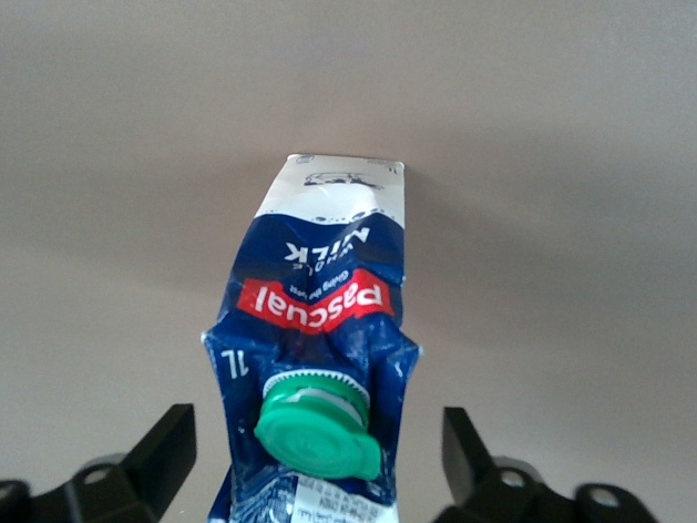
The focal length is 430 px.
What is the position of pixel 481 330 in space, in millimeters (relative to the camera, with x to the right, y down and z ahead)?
(102, 53, 328)

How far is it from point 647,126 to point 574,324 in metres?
0.145

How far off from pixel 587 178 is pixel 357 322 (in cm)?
21.7

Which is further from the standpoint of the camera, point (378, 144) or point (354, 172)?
point (378, 144)

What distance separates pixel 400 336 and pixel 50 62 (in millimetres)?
276

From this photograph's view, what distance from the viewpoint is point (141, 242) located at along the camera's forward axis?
31.2 cm

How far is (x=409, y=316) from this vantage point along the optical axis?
1.071 ft

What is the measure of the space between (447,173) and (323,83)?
0.094 metres

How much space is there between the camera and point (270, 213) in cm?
18.1

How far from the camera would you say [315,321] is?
13.4 cm

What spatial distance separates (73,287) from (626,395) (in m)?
0.455

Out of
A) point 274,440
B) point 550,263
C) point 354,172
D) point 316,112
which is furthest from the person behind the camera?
point 550,263

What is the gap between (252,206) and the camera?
0.293 meters

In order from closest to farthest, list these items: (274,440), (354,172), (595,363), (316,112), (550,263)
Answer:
(274,440), (354,172), (316,112), (550,263), (595,363)

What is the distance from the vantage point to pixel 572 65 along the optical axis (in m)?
0.239

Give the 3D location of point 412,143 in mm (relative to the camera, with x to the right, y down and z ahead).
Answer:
(40, -73, 266)

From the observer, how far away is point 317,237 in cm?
16.9

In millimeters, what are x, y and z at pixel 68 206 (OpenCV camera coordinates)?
(-199, -39, 303)

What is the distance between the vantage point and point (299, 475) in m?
0.125

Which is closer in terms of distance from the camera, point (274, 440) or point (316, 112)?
point (274, 440)

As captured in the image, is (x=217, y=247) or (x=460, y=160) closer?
(x=460, y=160)

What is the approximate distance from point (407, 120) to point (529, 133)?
74mm

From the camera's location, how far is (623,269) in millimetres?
296
